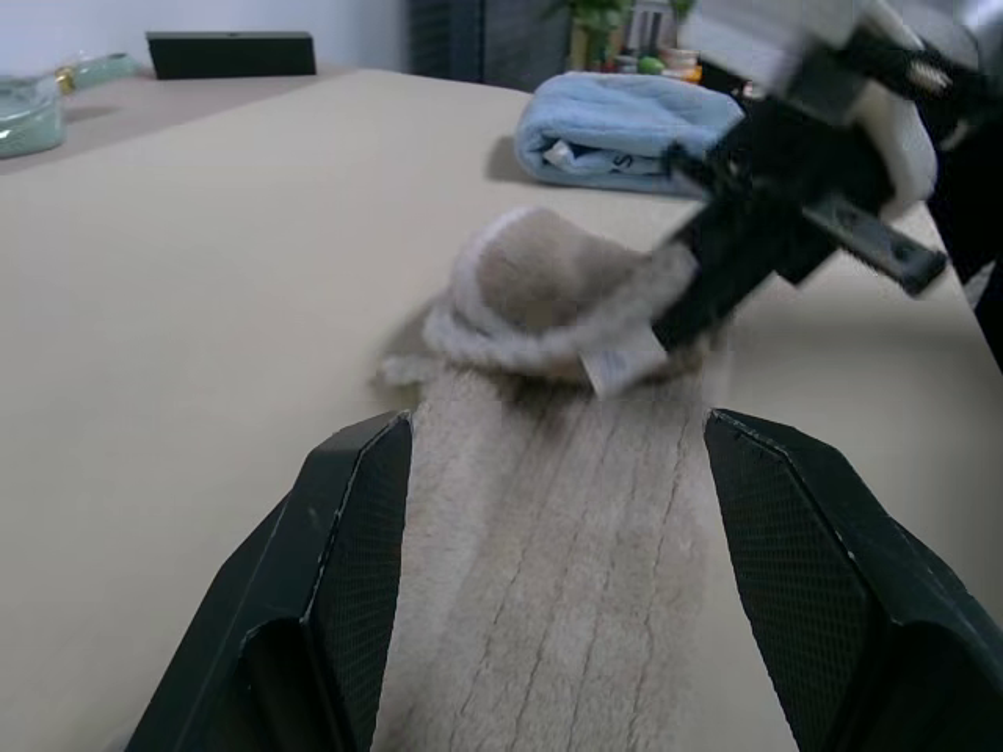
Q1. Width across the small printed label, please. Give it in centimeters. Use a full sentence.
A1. The width of the small printed label is 1.4 cm.

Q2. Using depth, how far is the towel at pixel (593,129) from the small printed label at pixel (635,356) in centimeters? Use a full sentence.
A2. The segment joining the towel at pixel (593,129) and the small printed label at pixel (635,356) has a length of 27.5 cm.

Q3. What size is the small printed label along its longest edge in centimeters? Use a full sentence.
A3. Tip to tip, the small printed label measures about 2.6 cm.

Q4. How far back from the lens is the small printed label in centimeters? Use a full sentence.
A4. The small printed label has a depth from the camera of 20.2 cm.

